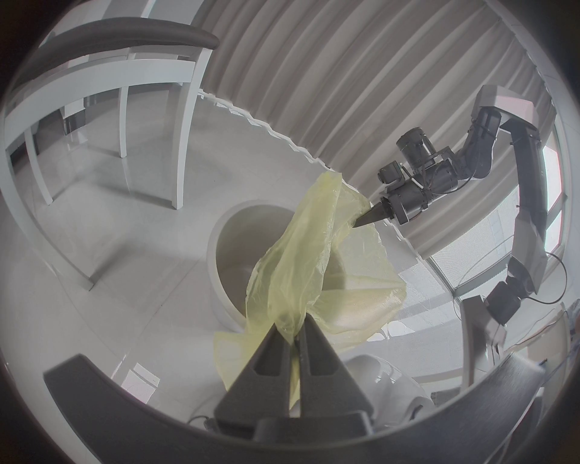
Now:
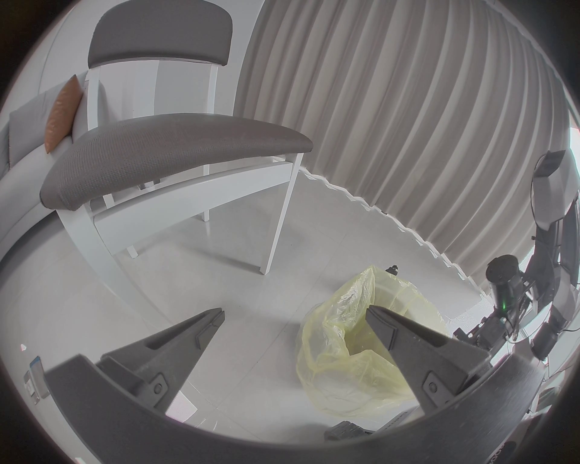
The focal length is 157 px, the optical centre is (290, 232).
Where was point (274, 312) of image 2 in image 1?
[183, 249]
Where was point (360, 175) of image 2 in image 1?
[306, 125]
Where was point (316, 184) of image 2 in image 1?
[258, 131]
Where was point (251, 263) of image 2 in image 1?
[162, 197]
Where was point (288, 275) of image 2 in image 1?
[205, 211]
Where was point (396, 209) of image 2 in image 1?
[339, 164]
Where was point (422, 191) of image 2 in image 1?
[368, 149]
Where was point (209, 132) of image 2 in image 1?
moved
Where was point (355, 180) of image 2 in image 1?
[300, 129]
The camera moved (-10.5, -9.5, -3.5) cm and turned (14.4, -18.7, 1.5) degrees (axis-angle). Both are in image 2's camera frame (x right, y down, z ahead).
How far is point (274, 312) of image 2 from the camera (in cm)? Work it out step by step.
Match in image 1: (183, 249)
Lens distortion: too large to triangulate
Estimated depth ≈ 45.0 cm
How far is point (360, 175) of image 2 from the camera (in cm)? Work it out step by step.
Match in image 1: (306, 125)
Lens distortion: too large to triangulate
Estimated depth ≈ 120.7 cm
